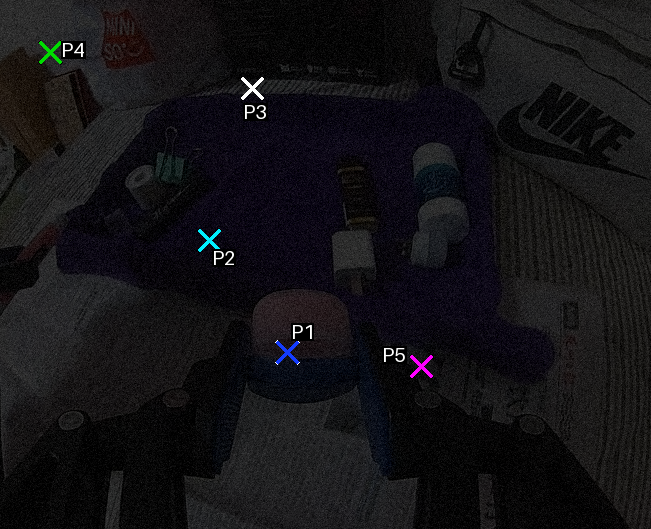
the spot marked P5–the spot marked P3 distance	39 cm
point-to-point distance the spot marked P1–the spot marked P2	18 cm
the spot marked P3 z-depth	41 cm
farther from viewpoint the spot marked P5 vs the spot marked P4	the spot marked P4
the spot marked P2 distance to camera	27 cm
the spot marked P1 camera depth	11 cm
